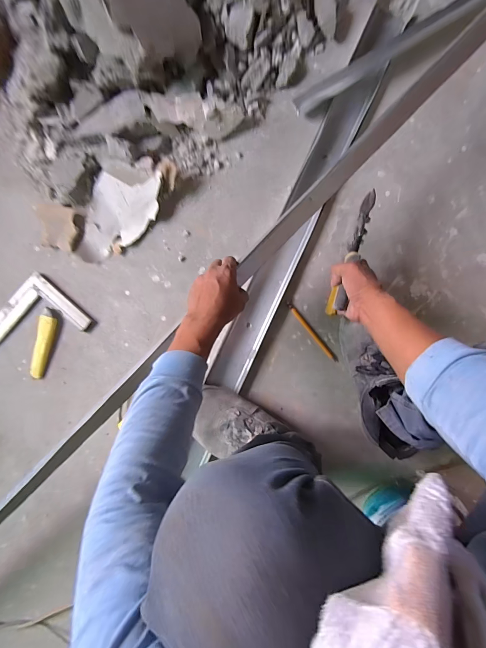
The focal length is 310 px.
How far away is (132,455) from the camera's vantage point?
0.320 meters

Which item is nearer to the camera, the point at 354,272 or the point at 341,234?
the point at 354,272

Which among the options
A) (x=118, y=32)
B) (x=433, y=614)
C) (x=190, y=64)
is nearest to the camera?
(x=433, y=614)

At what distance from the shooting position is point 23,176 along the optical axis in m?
0.671

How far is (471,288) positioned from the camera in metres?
0.643

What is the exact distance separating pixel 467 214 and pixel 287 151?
394mm

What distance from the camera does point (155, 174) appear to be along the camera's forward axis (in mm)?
617

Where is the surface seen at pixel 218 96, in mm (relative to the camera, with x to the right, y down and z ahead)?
(-50, -463, 624)

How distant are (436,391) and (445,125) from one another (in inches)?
23.56

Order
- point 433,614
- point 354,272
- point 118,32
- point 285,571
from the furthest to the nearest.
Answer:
point 118,32, point 354,272, point 285,571, point 433,614

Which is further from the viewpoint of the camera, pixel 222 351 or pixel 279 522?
pixel 222 351

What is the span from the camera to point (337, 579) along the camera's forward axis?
7.27 inches

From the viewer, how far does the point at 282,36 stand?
0.620 meters

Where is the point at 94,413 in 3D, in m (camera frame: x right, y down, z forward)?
(-0.263, 0.158, 0.546)

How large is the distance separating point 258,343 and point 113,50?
63.1 centimetres

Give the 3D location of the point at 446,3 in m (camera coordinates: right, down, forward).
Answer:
(0.406, -0.639, 0.613)

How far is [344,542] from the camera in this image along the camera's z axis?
0.688 ft

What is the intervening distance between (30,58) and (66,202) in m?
0.279

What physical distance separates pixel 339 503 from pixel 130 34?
0.759m

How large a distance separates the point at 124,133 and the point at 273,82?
1.071 feet

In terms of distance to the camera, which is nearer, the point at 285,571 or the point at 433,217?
the point at 285,571

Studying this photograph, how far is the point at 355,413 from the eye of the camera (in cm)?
64.8

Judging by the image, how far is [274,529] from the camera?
0.183 meters
